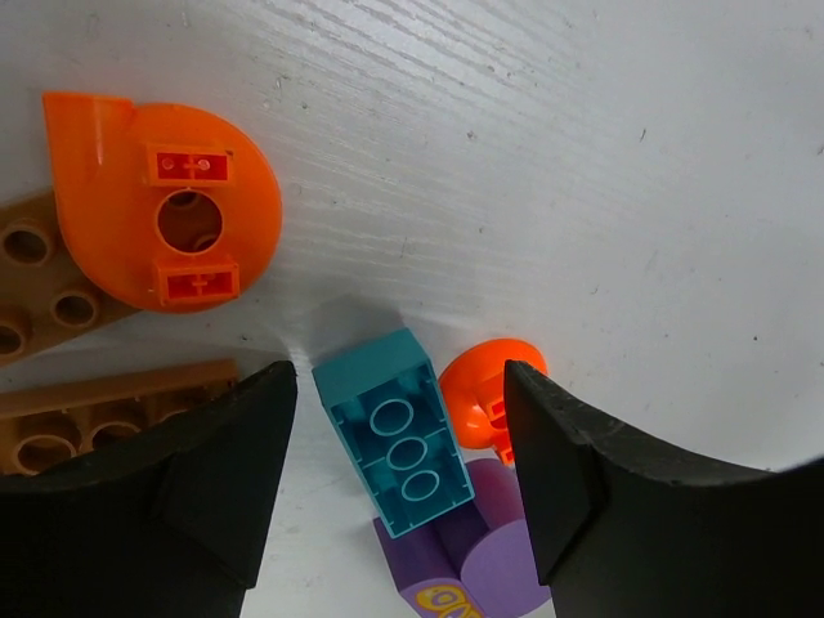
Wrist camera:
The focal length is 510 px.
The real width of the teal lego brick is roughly 31 millimetres.
